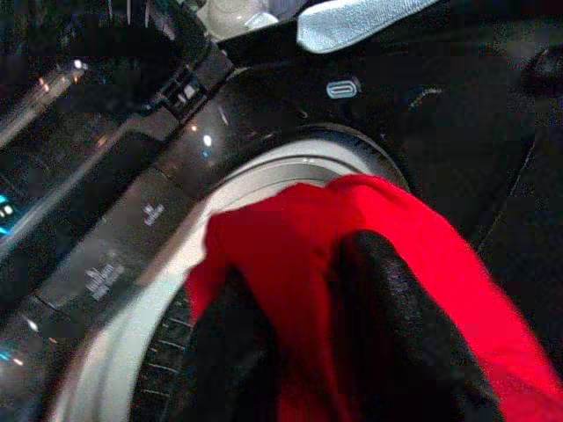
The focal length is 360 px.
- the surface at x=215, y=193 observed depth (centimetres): 52.4
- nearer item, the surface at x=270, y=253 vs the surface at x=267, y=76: surface at x=270, y=253
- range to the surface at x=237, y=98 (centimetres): 48.2
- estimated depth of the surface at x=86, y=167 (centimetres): 40.4
